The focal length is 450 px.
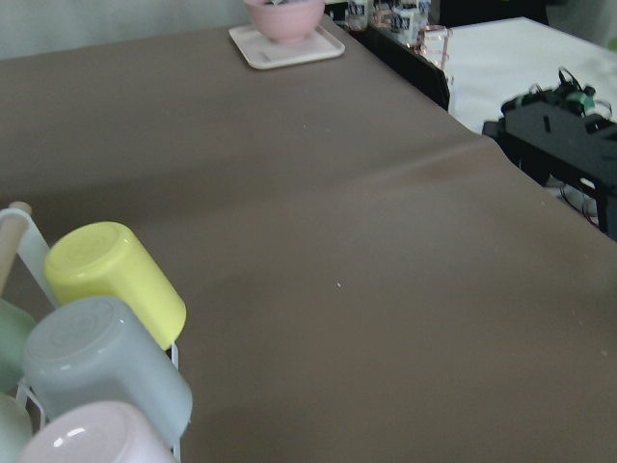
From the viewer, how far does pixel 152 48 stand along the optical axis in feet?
3.647

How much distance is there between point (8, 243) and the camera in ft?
0.886

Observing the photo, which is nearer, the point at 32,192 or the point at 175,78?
the point at 32,192

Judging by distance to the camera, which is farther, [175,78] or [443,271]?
[175,78]

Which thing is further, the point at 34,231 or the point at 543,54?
the point at 543,54

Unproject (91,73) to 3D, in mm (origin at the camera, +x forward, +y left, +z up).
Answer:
(1005, 493, 353)

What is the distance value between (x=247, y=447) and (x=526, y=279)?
1.016 feet

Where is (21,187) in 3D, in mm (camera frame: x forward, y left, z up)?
(650, 421, 62)

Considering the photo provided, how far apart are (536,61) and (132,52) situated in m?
1.027

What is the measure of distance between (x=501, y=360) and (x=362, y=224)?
0.714ft

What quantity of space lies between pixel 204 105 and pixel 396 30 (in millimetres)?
464

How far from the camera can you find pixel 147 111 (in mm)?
827

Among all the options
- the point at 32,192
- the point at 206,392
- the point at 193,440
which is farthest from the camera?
the point at 32,192

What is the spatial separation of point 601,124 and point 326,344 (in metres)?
0.527

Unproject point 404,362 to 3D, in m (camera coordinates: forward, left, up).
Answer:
(0.386, -0.082, -0.114)

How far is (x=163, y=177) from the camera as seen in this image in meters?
0.645

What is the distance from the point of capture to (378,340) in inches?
15.94

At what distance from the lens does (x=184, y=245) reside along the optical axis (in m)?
0.526

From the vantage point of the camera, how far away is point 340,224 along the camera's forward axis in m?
0.536

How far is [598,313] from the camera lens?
1.342ft

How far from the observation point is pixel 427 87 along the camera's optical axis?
790 millimetres

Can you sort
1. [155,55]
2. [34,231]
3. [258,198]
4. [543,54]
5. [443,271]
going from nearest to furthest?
[34,231] → [443,271] → [258,198] → [155,55] → [543,54]

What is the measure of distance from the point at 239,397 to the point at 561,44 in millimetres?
1322
